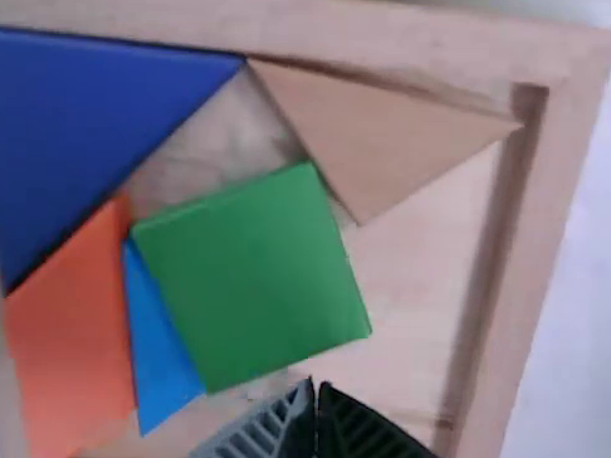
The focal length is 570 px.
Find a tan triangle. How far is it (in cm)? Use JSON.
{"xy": [379, 136], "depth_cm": 9.9}
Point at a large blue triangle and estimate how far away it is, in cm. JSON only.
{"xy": [73, 136], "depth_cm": 10.1}
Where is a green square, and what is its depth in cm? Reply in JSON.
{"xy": [255, 272], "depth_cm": 10.9}
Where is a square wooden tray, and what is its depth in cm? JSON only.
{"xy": [548, 223], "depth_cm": 10.8}
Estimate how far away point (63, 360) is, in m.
0.123
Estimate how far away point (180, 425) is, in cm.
14.0
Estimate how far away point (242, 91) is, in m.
0.102
